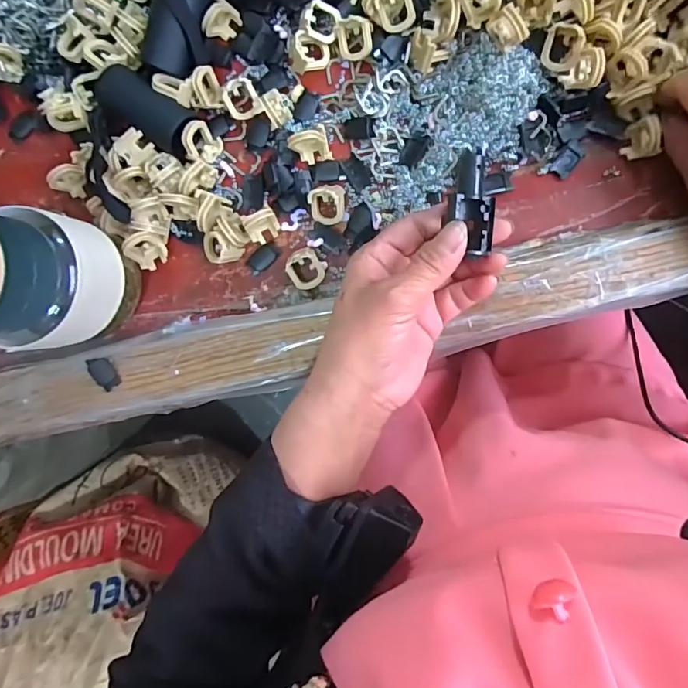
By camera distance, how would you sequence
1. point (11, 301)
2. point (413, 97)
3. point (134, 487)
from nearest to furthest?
point (11, 301) → point (413, 97) → point (134, 487)

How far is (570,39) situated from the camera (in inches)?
10.22

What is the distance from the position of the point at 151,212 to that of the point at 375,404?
0.20m

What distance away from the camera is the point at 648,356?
15.23 inches

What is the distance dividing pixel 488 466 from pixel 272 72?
0.29 metres

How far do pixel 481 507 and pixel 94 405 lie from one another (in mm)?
250

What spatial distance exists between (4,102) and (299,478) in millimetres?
329

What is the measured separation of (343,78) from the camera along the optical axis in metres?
0.30

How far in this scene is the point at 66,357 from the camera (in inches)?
12.99

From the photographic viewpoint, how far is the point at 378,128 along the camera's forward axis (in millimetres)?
296

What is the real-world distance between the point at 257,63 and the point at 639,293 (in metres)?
0.28

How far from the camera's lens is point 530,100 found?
27.3 centimetres

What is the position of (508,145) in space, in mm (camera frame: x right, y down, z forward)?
(103, -125, 282)

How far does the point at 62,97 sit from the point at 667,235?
15.25 inches

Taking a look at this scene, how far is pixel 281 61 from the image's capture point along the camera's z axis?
0.30 m

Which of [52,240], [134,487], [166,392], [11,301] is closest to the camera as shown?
[11,301]

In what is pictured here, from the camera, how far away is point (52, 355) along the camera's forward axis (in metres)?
0.33

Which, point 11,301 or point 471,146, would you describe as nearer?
point 11,301

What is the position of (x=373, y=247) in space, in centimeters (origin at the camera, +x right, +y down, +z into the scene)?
(1.7, -5.3, 25.4)

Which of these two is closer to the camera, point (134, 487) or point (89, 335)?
point (89, 335)

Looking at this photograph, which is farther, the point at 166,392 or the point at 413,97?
the point at 166,392

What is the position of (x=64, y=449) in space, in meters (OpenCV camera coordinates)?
(-0.384, 0.139, 0.706)

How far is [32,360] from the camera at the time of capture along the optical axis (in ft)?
1.10
